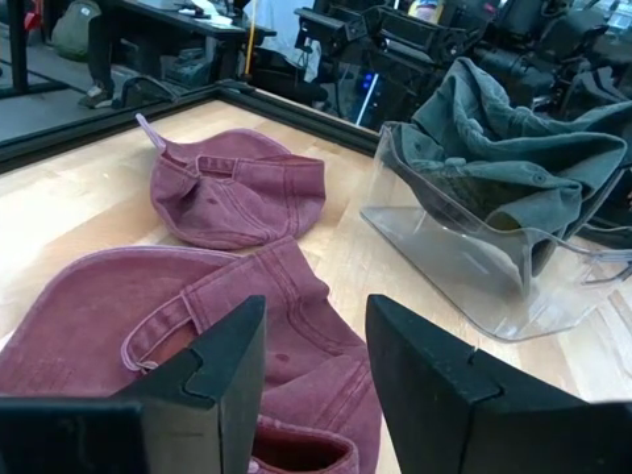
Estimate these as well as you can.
From the viewpoint of this photo, the surface at <627, 328> is 501 millimetres away.
The distance separating the surface at <360, 282> and the surface at <63, 303> is roughly 248 millimetres.
The 3D distance between the surface at <608, 26> and the surface at <63, 61> comes to 3142 millimetres.
Seen from the camera, the surface at <63, 61> lies at a depth of 2730 millimetres.
Seen from the camera, the surface at <279, 80> lies at a depth of 2315 millimetres.
The surface at <63, 303> lies at roughly 244 millimetres from the camera.
The surface at <19, 299> has a depth from the camera of 253 millimetres.
For the surface at <360, 282> versus the surface at <608, 26>, closer to the camera is the surface at <360, 282>.
